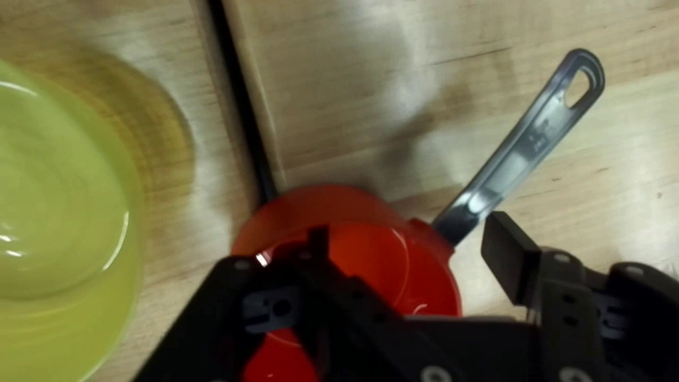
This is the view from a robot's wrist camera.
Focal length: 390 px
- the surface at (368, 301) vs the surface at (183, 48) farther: the surface at (183, 48)
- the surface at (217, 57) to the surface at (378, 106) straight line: 0.065 m
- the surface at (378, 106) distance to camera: 0.159 m
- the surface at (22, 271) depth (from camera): 0.152 m
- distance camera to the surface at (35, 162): 0.142 m
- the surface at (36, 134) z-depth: 0.139 m
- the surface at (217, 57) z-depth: 0.147 m
